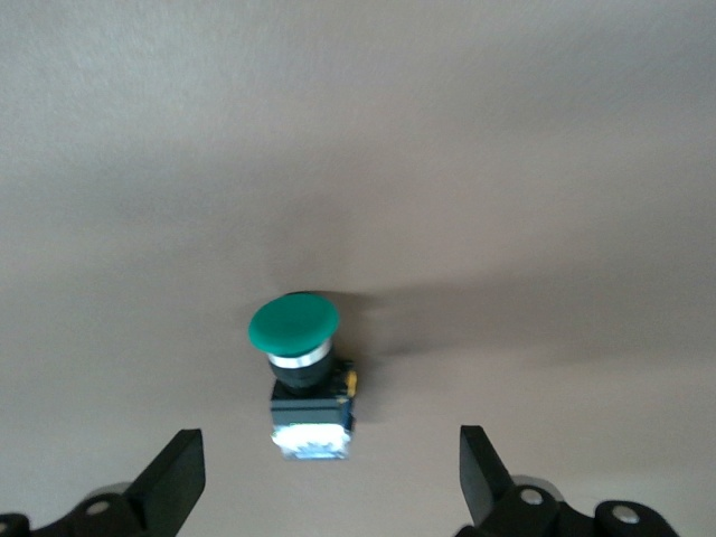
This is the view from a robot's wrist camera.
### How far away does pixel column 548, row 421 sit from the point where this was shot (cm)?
about 21.9 cm

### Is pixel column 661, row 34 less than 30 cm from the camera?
yes

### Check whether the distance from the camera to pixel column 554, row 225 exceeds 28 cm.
no

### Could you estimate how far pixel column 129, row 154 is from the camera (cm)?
about 17.4 cm

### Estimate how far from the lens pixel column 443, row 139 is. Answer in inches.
about 6.4 in

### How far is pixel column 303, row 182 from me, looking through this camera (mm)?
about 174 mm

